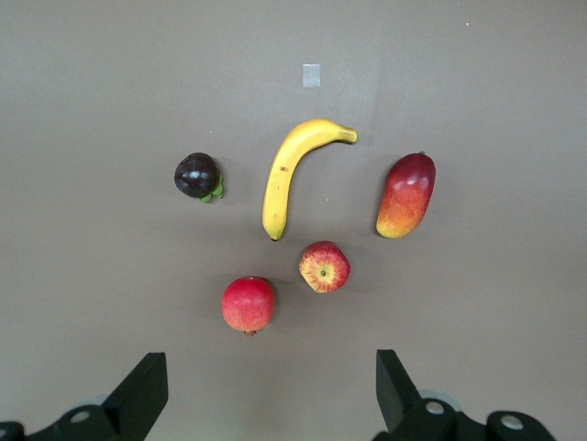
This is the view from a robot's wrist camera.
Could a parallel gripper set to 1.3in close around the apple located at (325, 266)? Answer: No.
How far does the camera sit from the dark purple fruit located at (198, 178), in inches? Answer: About 18.7in.
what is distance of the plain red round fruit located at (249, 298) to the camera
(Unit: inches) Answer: About 19.5in.
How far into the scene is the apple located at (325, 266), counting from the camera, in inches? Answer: About 19.0in.
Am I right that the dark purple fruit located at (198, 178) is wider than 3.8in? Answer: No.
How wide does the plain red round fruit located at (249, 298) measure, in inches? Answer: About 2.9in.
